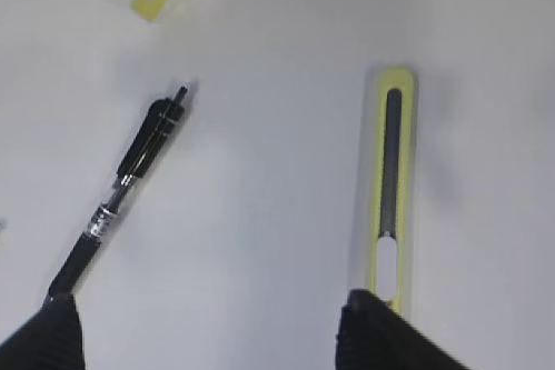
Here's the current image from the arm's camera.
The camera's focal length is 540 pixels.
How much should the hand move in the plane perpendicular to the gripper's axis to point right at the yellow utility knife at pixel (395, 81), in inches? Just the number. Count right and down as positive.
[+3.5, -0.7]

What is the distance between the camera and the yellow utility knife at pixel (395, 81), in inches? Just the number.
9.6

